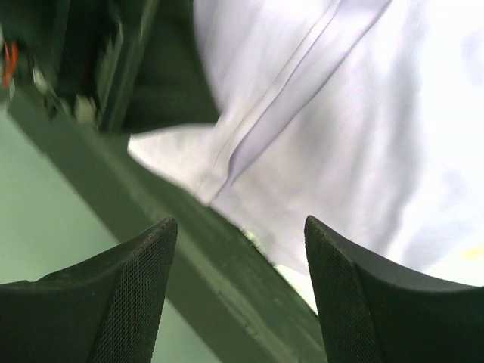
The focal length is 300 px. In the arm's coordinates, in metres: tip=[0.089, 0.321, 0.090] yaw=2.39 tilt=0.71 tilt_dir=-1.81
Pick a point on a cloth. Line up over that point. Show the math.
Cloth: at (350, 100)
Going straight down, the gripper lands at: (282, 185)
Gap right in the picture: about 0.042 m
Gap up in the picture: about 0.060 m
Picture right, in the arm's axes = (cos(yaw), sin(yaw)) = (cos(2.39), sin(2.39)) = (-0.731, 0.683)
Picture up, in the arm's axes = (-sin(yaw), cos(yaw)) = (-0.683, -0.731)
Move = gap right * picture right + gap up * picture up = 0.042 * (-0.731, 0.683) + 0.060 * (-0.683, -0.731) = (-0.072, -0.015) m
New position = tip + move = (0.089, 0.321) + (-0.072, -0.015) = (0.017, 0.306) m
Distance to move = sqrt((-0.072)^2 + (-0.015)^2) = 0.074 m
Lined up already (within 0.02 m)? 0.074 >= 0.02, so no
